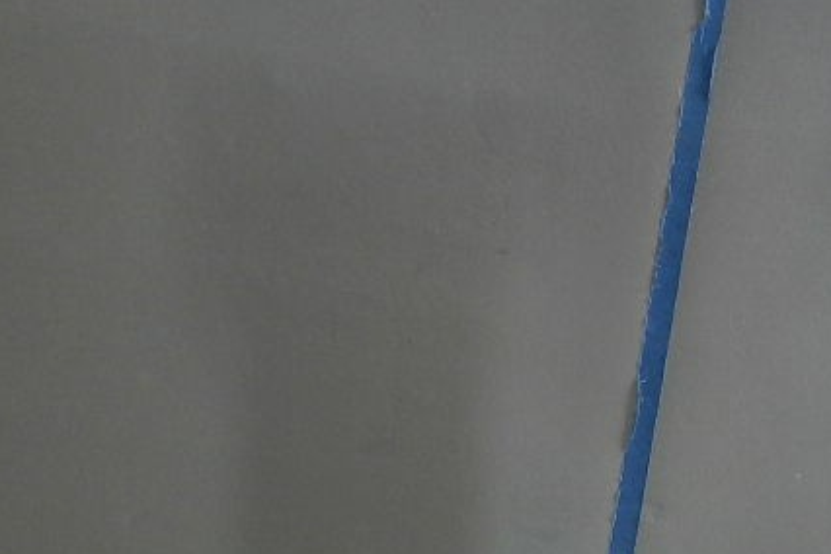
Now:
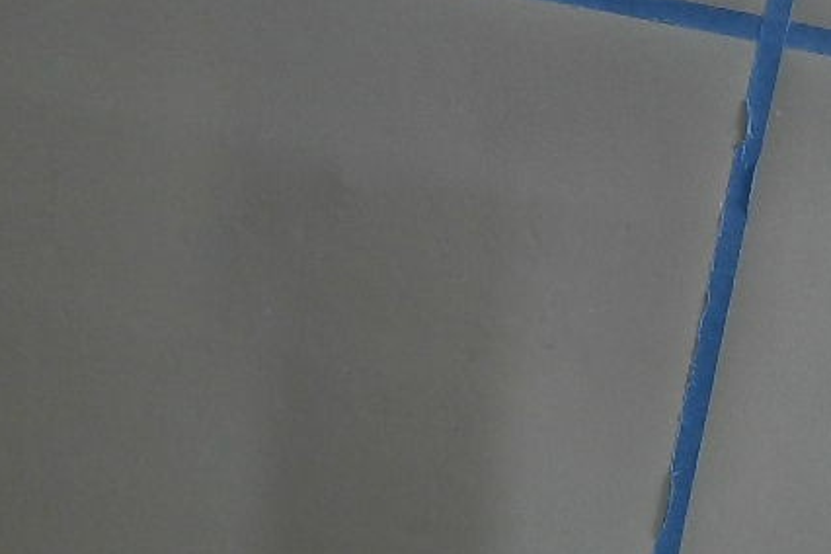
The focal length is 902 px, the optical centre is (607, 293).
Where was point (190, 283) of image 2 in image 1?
[120, 199]
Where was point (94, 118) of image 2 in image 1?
[8, 25]
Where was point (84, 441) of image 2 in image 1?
[20, 370]
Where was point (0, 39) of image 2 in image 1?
out of view
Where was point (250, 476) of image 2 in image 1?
[196, 401]
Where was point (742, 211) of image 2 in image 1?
[702, 99]
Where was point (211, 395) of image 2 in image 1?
[150, 316]
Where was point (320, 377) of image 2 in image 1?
[263, 293]
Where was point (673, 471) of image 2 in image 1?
[640, 378]
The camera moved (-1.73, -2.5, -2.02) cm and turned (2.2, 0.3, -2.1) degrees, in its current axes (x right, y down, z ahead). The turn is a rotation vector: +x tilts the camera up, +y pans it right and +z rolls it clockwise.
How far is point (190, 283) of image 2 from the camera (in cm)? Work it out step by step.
In image 1: (120, 199)
Lens distortion: small
With the camera's turn undone = (120, 199) rotated by (-2.2, -0.3, 2.1) degrees = (119, 216)
Parallax in x = 119 − 190 = -71 px
Pixels from centre = 119 − 607 = -488 px
Depth = (focal length × move right − pixels from centre × move ahead) / parallax = (902 × (-1.73) − (-488) × (-2.02)) / (-71) = (-1560.46 − 985.76) / (-71) = -2546.22 / (-71) = 35.9 cm
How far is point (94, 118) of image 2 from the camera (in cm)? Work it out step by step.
In image 1: (8, 25)
Lens distortion: small
With the camera's turn undone = (8, 25) rotated by (-2.2, -0.3, 2.1) degrees = (17, 40)
Parallax in y = 40 − 118 = -78 px
Pixels from centre = 40 − 293 = -253 px
Depth = (focal length × move down − pixels from centre × move ahead) / parallax = (902 × (-2.5) − (-253) × (-2.02)) / (-78) = (-2255 − 511.06) / (-78) = -2766.06 / (-78) = 35.5 cm
